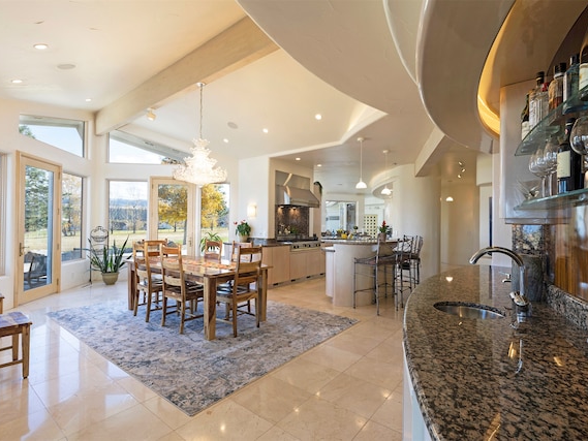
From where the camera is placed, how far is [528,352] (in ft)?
3.57

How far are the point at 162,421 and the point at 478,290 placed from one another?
7.64 ft

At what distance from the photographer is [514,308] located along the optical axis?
150 cm

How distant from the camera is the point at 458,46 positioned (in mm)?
1126

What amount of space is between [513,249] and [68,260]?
7451 mm

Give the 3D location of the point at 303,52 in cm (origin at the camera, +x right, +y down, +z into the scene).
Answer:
(7, -125, 233)

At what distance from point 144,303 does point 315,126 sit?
13.8 ft

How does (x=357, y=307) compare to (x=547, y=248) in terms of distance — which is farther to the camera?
(x=357, y=307)

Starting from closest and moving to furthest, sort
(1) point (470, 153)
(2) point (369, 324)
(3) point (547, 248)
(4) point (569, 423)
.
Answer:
(4) point (569, 423) → (3) point (547, 248) → (2) point (369, 324) → (1) point (470, 153)

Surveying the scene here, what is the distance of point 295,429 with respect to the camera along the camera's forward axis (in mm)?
2119

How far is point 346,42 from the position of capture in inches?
86.9

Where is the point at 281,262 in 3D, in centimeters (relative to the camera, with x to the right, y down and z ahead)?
(-28, 94, 694)

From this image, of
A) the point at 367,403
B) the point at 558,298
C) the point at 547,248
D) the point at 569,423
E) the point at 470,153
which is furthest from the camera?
the point at 470,153

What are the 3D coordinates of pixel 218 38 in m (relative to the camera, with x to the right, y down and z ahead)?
(-0.93, -2.24, 3.83)

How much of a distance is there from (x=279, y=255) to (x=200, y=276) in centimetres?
328

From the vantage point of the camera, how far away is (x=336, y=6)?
1.84 meters

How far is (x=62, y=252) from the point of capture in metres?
6.09

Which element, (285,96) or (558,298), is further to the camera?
(285,96)

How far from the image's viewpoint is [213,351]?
3.32m

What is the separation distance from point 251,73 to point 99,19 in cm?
218

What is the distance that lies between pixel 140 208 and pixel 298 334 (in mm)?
5420

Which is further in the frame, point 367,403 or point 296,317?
point 296,317

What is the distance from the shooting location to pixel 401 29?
1.73 m
